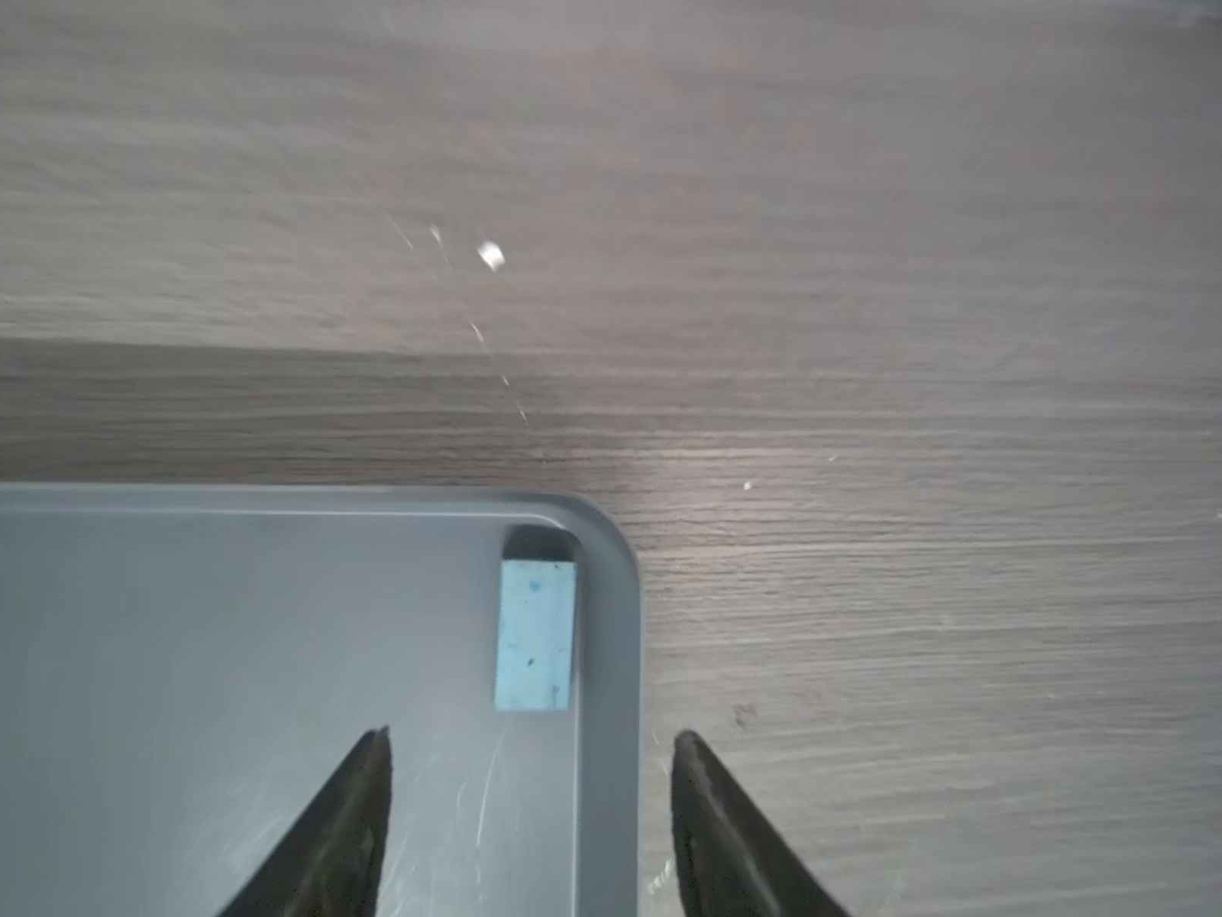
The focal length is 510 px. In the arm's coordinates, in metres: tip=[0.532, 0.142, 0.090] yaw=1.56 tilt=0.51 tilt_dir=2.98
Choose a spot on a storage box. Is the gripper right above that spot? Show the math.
Storage box: pixel (609, 636)
Where the gripper would land: (531, 646)
Gap right in the picture ≈ 0.027 m
Gap up in the picture ≈ 0.000 m
Picture right, in the arm's axes = (cos(yaw), sin(yaw)) = (cos(1.56), sin(1.56)) = (0.011, 1.000)
Picture up, in the arm's axes = (-sin(yaw), cos(yaw)) = (-1.000, 0.011)
Move = gap right × picture right + gap up × picture up = 0.027 × (0.011, 1.000) + 0.000 × (-1.000, 0.011) = (0.000, 0.027) m
Target = tip + move = (0.532, 0.142) + (0.000, 0.027) = (0.532, 0.169) m
Distance to move = √(0.000² + 0.027²) = 0.027 m
Lined up (within 0.02 m)? 0.027 ≥ 0.02, so no
